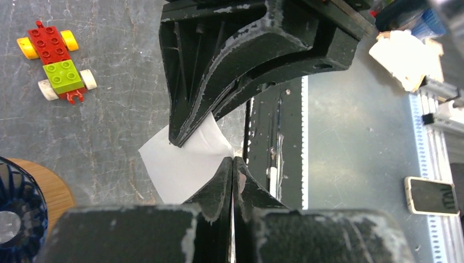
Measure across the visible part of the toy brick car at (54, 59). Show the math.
Actual size ≈ 11.4 cm
Opposite edges: (36, 21), (73, 97)
Size in pixels = √((73 - 36)² + (97 - 21)²) = 85 px
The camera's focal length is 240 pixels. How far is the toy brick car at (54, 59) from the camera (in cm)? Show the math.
Depth = focal length · actual size / size in pixels = 240 · 11.4 / 85 = 32.2 cm
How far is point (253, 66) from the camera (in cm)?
10.5
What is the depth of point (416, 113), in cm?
63.0
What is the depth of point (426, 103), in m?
0.656
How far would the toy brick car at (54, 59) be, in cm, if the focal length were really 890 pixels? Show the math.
Depth = focal length · actual size / size in pixels = 890 · 11.4 / 85 = 119.4 cm
